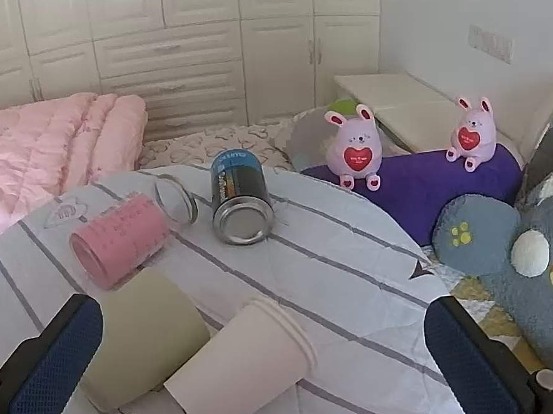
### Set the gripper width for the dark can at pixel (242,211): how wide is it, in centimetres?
My estimate is 5.8 centimetres.

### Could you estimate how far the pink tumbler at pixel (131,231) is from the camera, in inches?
Estimated at 14.6 inches.

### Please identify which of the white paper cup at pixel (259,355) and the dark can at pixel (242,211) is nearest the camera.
Looks like the white paper cup.

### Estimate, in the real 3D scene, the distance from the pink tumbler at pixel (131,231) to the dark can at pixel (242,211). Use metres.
Best guess: 0.116 metres.

